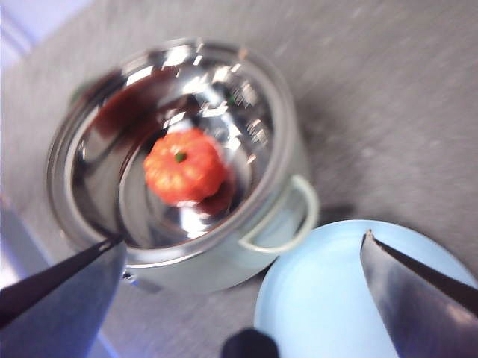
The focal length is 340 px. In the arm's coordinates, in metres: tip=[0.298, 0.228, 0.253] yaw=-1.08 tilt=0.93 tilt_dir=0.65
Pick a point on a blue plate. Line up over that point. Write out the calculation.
Blue plate: pixel (316, 307)
Where the gripper would land: (290, 326)
Gap right in the image ~ 0.026 m
Gap up in the image ~ 0.017 m
Image right, in the arm's axes = (cos(yaw), sin(yaw)) = (cos(-1.08), sin(-1.08)) = (0.471, -0.882)
Image up, in the arm's axes = (-sin(yaw), cos(yaw)) = (0.882, 0.471)
Move = gap right * image right + gap up * image up = 0.026 * (0.471, -0.882) + 0.017 * (0.882, 0.471) = (0.027, -0.015) m
Goal = tip + move = (0.298, 0.228) + (0.027, -0.015) = (0.325, 0.213) m
Length of the move = sqrt(0.027**2 + (-0.015)**2) = 0.031 m
Lined up already (within 0.02 m)? 0.031 >= 0.02, so no
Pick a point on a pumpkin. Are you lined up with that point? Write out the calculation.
Pumpkin: pixel (184, 171)
Where the gripper would land: (290, 326)
Gap right in the image ~ -0.085 m
Gap up in the image ~ 0.125 m
Image right, in the arm's axes = (cos(yaw), sin(yaw)) = (cos(-1.08), sin(-1.08)) = (0.471, -0.882)
Image up, in the arm's axes = (-sin(yaw), cos(yaw)) = (0.882, 0.471)
Move = gap right * image right + gap up * image up = -0.085 * (0.471, -0.882) + 0.125 * (0.882, 0.471) = (0.070, 0.134) m
Goal = tip + move = (0.298, 0.228) + (0.070, 0.134) = (0.368, 0.362) m
Length of the move = sqrt(0.070**2 + 0.134**2) = 0.151 m
Lined up (within 0.02 m)? 0.151 >= 0.02, so no
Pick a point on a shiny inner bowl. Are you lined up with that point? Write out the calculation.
Shiny inner bowl: pixel (206, 87)
Where the gripper would land: (290, 326)
Gap right in the image ~ -0.071 m
Gap up in the image ~ 0.235 m
Image right, in the arm's axes = (cos(yaw), sin(yaw)) = (cos(-1.08), sin(-1.08)) = (0.471, -0.882)
Image up, in the arm's axes = (-sin(yaw), cos(yaw)) = (0.882, 0.471)
Move = gap right * image right + gap up * image up = -0.071 * (0.471, -0.882) + 0.235 * (0.882, 0.471) = (0.174, 0.173) m
Goal = tip + move = (0.298, 0.228) + (0.174, 0.173) = (0.472, 0.401) m
Length of the move = sqrt(0.174**2 + 0.173**2) = 0.245 m
Lined up (within 0.02 m)? 0.245 >= 0.02, so no
